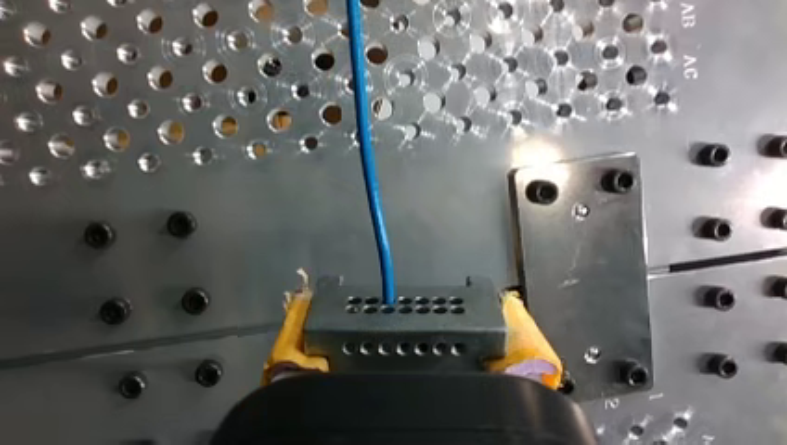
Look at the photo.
object width the screwed metal plate at (x=580, y=227) ... 1.9 inches
est. length of the screwed metal plate at (x=580, y=227) ... 3.8 inches
